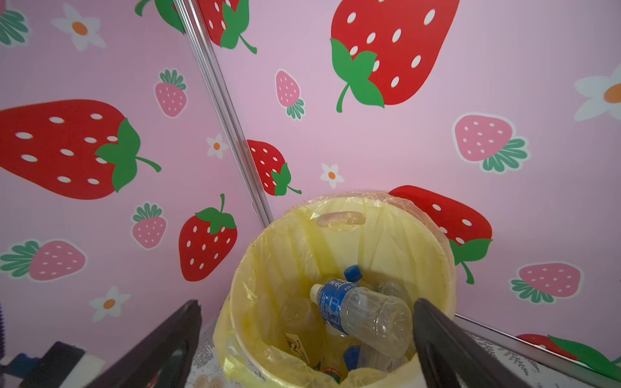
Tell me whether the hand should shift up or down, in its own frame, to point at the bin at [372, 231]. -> To aim directly at the bin at [372, 231], the end effector must shift, in its own frame, down.
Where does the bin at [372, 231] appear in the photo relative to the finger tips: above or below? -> The bin at [372, 231] appears above the finger tips in the photo.
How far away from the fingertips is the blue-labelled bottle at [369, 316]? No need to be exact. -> From the end effector fingertips to the blue-labelled bottle at [369, 316] it is 23 cm.
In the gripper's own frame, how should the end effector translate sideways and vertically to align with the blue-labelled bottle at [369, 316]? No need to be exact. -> Aligning the claw with the blue-labelled bottle at [369, 316] in the gripper's frame takes 8 cm right and 17 cm down.
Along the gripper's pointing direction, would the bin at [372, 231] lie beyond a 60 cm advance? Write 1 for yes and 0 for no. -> 0
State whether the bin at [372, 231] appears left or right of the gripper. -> To center on the bin at [372, 231], the arm must translate right.
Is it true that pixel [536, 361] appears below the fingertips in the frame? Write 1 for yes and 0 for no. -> 1.
